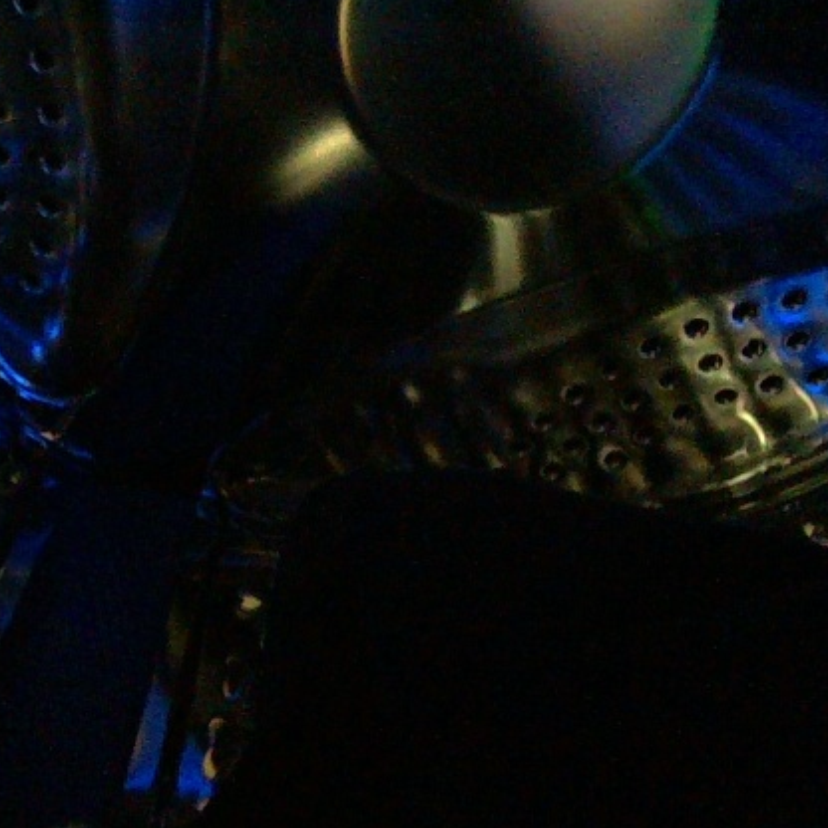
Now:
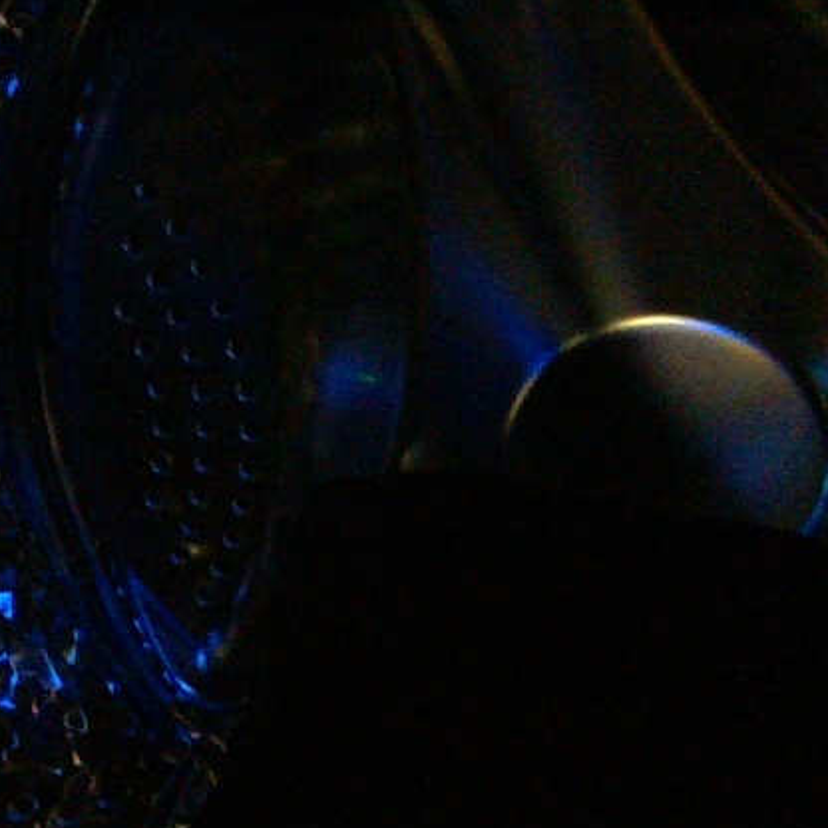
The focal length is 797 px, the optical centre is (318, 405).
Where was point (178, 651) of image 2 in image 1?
[9, 347]
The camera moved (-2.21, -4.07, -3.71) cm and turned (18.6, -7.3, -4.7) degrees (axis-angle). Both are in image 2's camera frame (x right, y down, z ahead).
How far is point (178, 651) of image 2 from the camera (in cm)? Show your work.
In image 1: (9, 347)
Lens distortion: small
Without the rotation = (9, 347) rotated by (-18.6, 7.3, 4.7) degrees = (111, 586)
Parallax in x = 111 - 178 = -67 px
Pixels from centre = 111 - 318 = -207 px
Depth = (focal length * move right - pixels from centre * move ahead) / parallax = (797 * (-2.21) - (-207) * (-3.71)) / (-67) = (-1761.37 - 767.97) / (-67) = -2529.34 / (-67) = 37.8 cm
